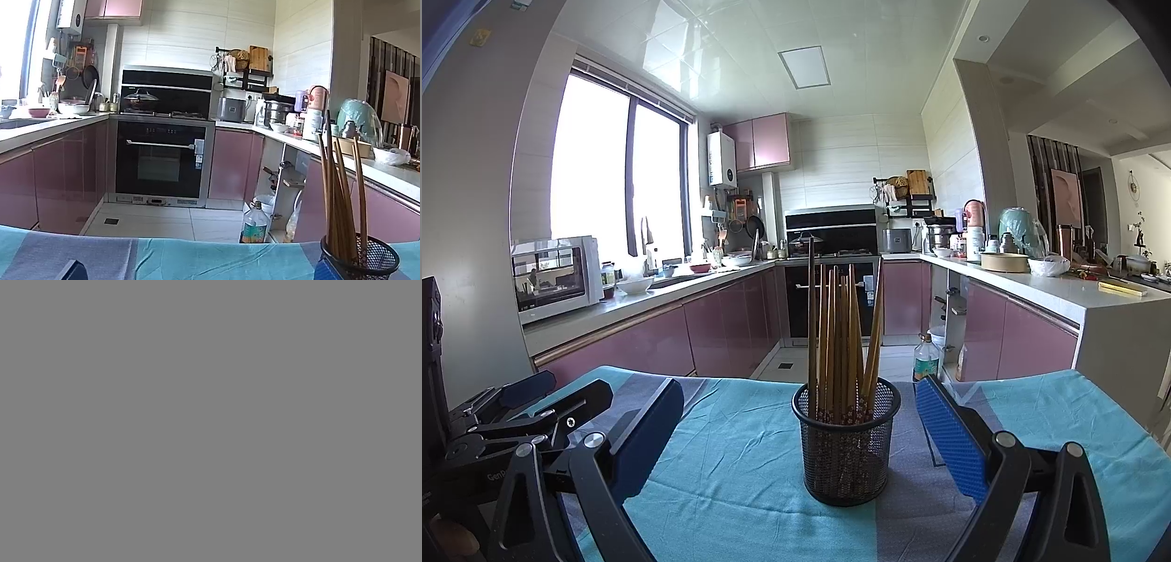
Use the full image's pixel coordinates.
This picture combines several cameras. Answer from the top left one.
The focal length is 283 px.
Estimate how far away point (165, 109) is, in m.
2.579
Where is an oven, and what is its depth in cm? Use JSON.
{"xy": [163, 160], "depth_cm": 237.7}
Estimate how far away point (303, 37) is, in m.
2.017
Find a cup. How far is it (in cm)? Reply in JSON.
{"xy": [375, 275], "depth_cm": 20.1}
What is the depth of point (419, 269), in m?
0.361
